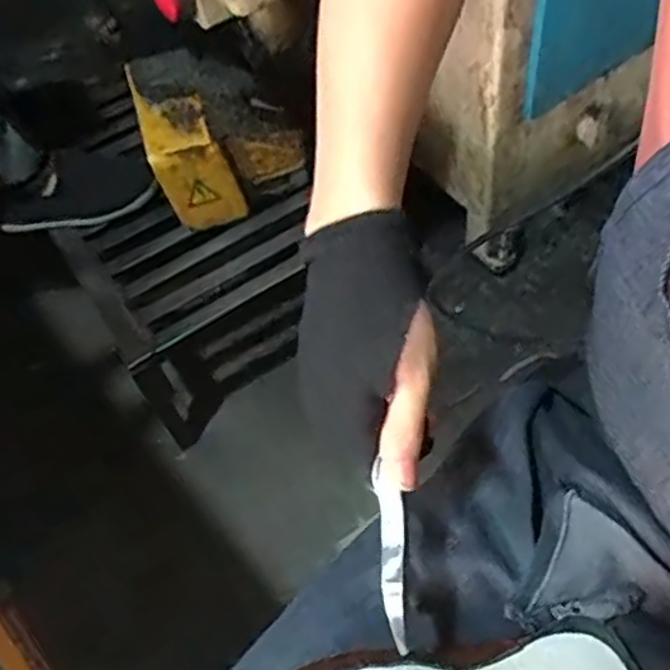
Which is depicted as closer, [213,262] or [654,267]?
[654,267]

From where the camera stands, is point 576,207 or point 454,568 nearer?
point 454,568

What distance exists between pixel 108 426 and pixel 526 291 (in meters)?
0.803

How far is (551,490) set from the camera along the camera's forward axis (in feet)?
1.359

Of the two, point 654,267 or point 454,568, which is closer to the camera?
point 654,267

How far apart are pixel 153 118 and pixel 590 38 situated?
663mm

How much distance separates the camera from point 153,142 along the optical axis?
3.678ft

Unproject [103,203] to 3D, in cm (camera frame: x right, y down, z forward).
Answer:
(-37.4, -20.0, 127.5)

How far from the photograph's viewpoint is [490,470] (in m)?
0.453

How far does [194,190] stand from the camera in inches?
45.14

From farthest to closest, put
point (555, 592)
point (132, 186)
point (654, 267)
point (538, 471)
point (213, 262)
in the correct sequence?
1. point (132, 186)
2. point (213, 262)
3. point (538, 471)
4. point (555, 592)
5. point (654, 267)

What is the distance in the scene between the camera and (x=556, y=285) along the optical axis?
1.352 metres

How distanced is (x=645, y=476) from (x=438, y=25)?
265 millimetres

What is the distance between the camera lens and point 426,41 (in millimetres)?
400

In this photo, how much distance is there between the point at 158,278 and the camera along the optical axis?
117.9cm

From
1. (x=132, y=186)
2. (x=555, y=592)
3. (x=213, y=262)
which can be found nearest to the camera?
(x=555, y=592)

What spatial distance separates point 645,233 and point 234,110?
92.3cm

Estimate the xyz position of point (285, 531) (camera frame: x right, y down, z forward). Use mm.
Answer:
(-84, 339, 1188)

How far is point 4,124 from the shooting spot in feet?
3.906

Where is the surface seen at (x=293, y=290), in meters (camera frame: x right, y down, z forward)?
(-0.074, -0.071, 1.388)

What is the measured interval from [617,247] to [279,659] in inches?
11.51

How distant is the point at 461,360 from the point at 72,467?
70.1 cm

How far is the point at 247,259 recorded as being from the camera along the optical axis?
1.168m
